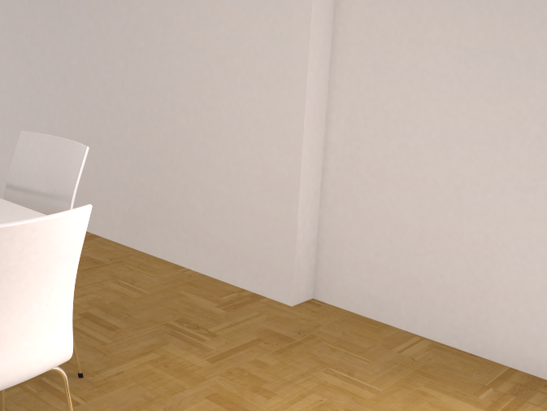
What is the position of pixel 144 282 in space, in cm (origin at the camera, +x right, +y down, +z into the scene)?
(-72, 42, 404)

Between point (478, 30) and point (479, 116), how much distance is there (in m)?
0.38

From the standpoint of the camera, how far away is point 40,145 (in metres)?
3.00

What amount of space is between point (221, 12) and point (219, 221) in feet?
3.80

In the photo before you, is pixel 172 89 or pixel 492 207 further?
pixel 172 89

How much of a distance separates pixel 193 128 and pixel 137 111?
19.6 inches

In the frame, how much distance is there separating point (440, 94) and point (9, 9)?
344 centimetres

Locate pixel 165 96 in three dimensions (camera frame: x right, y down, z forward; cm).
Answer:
(-64, -64, 423)

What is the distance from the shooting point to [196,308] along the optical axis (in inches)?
146

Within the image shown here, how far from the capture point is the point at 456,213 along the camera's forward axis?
131 inches

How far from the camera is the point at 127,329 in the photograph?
11.2 ft

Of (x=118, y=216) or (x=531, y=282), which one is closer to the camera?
(x=531, y=282)

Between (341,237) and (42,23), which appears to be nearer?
(341,237)

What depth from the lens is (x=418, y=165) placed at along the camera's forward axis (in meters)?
3.41

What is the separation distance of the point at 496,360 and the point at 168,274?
73.0 inches

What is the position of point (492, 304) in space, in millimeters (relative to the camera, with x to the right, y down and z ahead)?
(985, 443, 3275)

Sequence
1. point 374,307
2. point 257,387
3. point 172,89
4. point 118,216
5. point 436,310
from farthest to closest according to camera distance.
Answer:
point 118,216
point 172,89
point 374,307
point 436,310
point 257,387

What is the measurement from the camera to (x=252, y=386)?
294cm

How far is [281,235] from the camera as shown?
12.4ft

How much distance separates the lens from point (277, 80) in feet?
12.0

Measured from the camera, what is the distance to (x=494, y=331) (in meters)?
3.29

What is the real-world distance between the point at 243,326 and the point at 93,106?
200cm

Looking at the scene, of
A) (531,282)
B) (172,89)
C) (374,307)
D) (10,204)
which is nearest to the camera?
(10,204)
